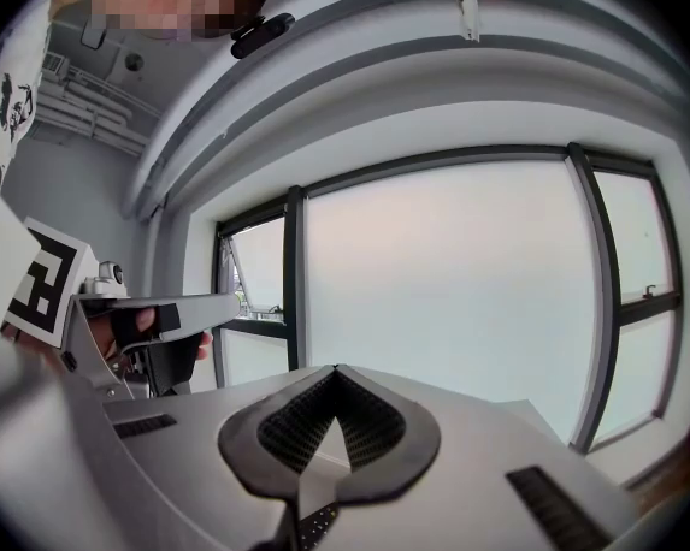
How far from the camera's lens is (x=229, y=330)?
131.6 centimetres

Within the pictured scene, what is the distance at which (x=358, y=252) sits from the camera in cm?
94.7

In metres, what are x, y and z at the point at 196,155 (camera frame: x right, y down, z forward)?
(-0.904, -0.746, 0.803)

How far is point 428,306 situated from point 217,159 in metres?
1.562

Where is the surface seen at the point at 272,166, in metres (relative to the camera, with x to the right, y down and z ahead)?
(-0.373, -0.572, 0.827)

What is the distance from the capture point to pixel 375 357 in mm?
856

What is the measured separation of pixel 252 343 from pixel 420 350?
1.117m

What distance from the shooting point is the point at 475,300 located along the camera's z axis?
0.704 m

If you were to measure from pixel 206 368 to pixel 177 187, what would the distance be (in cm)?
156.1

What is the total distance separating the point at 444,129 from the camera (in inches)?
23.93

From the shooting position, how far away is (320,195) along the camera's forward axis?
3.540ft

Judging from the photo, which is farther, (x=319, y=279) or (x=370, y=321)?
(x=319, y=279)

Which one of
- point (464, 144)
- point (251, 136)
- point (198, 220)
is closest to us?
point (464, 144)

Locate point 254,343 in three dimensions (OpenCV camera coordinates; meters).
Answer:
(-0.649, 0.493, 1.178)

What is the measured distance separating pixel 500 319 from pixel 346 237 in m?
0.849

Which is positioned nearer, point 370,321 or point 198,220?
point 370,321

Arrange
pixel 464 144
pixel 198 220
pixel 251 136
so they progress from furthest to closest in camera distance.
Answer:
pixel 198 220 > pixel 251 136 > pixel 464 144

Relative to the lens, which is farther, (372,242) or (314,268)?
(314,268)

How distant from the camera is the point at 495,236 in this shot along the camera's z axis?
2.248ft

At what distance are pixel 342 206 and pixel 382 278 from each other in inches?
18.72

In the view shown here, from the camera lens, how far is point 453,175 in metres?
0.777

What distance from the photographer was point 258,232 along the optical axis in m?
1.337

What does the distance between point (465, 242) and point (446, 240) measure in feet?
0.291
